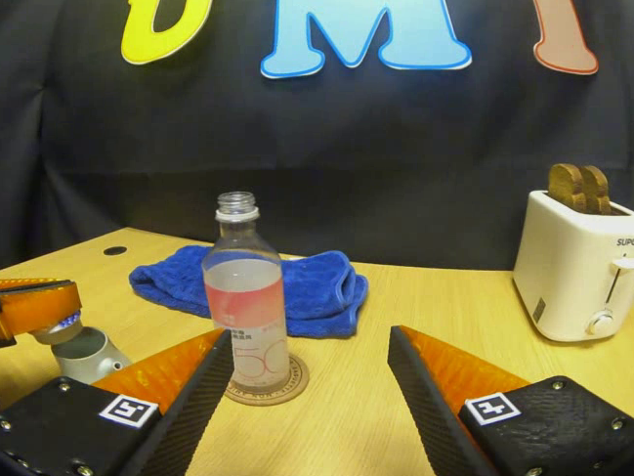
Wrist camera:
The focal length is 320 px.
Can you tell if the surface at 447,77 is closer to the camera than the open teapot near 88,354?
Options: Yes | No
No
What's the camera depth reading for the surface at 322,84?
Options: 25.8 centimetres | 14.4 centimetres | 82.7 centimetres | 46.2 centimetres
46.2 centimetres
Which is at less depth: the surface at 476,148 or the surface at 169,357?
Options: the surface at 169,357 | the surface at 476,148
the surface at 169,357
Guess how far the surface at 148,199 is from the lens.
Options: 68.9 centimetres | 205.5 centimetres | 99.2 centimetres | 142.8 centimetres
68.9 centimetres
